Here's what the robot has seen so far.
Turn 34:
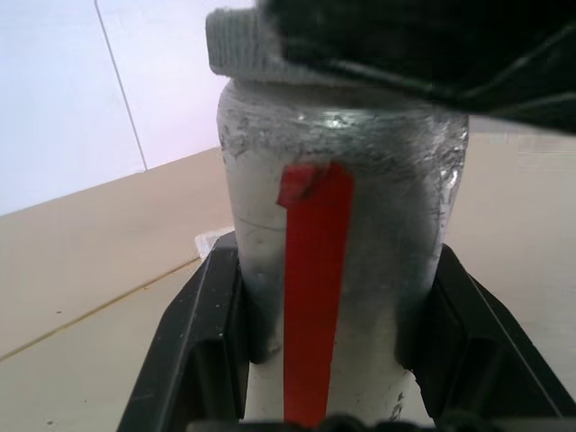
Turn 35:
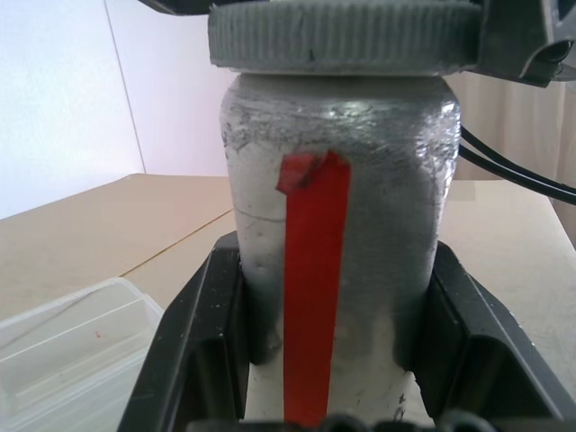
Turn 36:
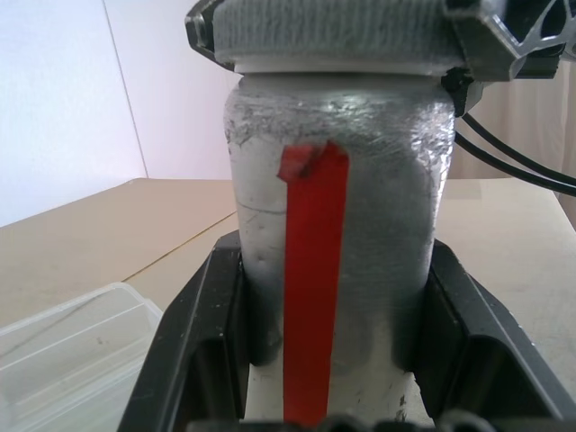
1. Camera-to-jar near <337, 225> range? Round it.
approximately 0.06 m
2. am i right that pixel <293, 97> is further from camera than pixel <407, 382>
nope
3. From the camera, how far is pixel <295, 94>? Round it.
approximately 0.06 m
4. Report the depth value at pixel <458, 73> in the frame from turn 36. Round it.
approximately 0.06 m
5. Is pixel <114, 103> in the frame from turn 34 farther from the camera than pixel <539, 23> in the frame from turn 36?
yep
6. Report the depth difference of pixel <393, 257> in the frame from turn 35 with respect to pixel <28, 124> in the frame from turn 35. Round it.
approximately -0.62 m
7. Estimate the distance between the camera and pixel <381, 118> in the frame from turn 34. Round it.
approximately 0.06 m
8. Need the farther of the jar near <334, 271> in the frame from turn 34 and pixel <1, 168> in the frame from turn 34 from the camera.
pixel <1, 168> in the frame from turn 34
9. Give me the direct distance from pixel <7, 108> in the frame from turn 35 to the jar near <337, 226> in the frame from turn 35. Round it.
approximately 0.82 m
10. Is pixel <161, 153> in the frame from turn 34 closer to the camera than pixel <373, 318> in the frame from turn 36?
nope
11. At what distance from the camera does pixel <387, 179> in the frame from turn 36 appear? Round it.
approximately 0.06 m
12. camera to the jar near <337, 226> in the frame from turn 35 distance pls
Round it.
approximately 0.06 m
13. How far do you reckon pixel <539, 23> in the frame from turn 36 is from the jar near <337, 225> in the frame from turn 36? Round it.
approximately 0.05 m
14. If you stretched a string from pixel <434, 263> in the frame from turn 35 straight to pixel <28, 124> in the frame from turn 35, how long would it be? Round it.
approximately 0.83 m
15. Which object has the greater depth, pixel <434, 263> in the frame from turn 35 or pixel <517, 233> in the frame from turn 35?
pixel <517, 233> in the frame from turn 35
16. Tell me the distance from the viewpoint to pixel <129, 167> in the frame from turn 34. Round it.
approximately 0.70 m
